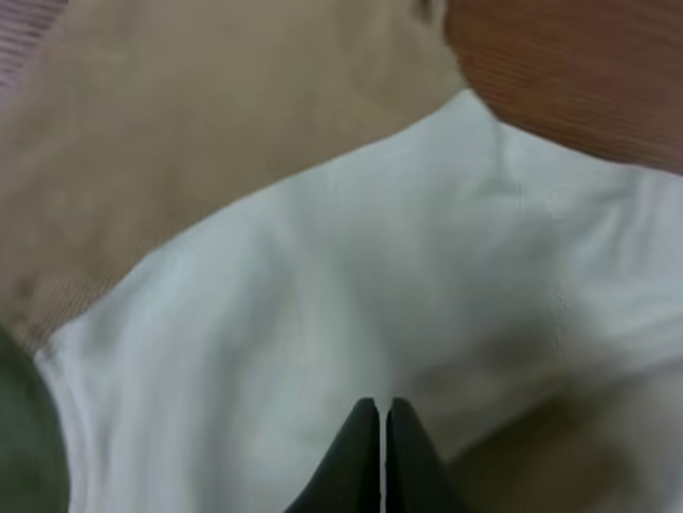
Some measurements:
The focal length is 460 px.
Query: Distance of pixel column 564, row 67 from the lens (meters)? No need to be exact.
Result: 0.14 meters
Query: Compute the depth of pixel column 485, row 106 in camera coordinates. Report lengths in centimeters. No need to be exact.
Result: 14 centimeters
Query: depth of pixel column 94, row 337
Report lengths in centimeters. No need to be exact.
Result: 12 centimeters
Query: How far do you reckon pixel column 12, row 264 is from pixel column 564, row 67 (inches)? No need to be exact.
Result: 6 inches
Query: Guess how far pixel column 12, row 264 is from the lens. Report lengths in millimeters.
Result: 114 millimeters
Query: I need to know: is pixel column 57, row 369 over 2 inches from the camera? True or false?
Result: true
